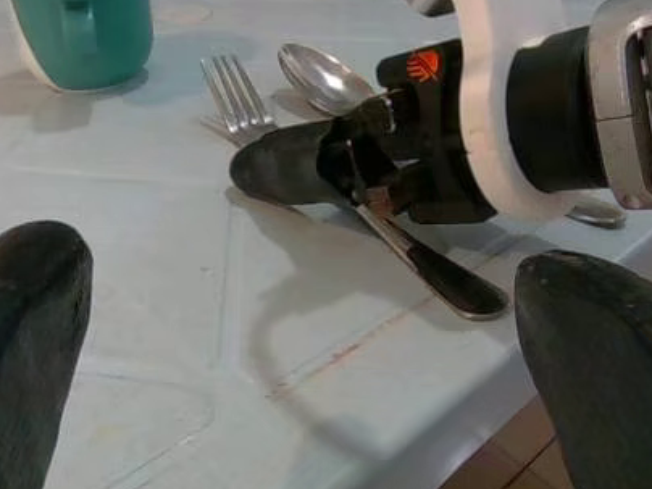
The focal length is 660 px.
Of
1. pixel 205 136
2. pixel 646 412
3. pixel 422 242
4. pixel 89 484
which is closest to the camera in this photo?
pixel 646 412

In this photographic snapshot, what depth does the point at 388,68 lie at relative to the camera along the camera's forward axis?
206 mm

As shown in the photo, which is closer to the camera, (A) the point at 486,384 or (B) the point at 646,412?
(B) the point at 646,412

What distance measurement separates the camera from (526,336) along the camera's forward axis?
0.101m

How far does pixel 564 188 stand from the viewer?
0.638 feet

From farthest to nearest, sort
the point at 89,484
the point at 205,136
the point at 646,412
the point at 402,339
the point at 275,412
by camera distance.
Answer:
the point at 205,136, the point at 402,339, the point at 275,412, the point at 89,484, the point at 646,412

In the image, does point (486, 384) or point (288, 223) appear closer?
point (486, 384)

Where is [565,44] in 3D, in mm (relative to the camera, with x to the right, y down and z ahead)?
(62, -52, 177)

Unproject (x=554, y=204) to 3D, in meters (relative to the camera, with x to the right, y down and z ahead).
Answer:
(0.068, -0.012, 0.205)

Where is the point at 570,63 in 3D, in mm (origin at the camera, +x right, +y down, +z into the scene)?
(62, -46, 173)

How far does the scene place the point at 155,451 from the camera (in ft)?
0.531

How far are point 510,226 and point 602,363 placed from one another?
17.6cm

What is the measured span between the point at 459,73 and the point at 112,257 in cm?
13.1

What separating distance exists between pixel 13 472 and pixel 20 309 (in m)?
0.018

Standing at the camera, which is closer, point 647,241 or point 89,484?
point 89,484

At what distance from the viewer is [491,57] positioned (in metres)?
0.180

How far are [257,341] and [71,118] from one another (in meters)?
0.195

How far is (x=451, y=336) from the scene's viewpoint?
0.202 meters

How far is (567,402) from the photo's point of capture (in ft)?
0.294

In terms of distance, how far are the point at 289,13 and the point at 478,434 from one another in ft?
1.231

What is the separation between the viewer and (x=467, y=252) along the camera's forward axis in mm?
238

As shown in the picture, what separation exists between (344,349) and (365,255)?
4.7cm

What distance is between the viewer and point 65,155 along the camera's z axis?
0.292 metres
